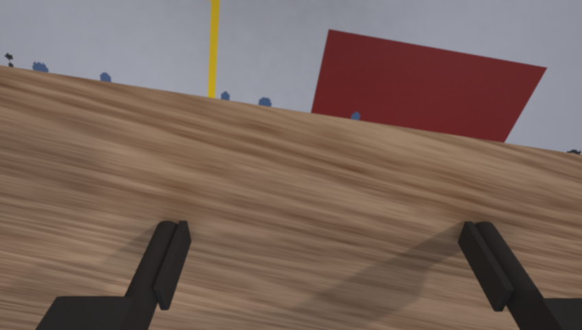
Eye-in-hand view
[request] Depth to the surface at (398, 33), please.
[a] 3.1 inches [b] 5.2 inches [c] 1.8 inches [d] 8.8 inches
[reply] [a] 3.1 inches
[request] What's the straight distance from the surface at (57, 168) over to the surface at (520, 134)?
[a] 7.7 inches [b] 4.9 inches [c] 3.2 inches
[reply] [b] 4.9 inches
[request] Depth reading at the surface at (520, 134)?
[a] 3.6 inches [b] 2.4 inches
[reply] [a] 3.6 inches
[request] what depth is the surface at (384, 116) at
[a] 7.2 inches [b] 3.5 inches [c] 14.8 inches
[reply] [b] 3.5 inches
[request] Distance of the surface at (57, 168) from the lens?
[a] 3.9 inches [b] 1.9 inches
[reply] [a] 3.9 inches
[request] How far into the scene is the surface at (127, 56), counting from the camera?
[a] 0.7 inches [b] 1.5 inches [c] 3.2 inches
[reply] [c] 3.2 inches
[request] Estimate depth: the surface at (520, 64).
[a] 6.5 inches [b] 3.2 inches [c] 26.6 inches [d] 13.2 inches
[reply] [b] 3.2 inches
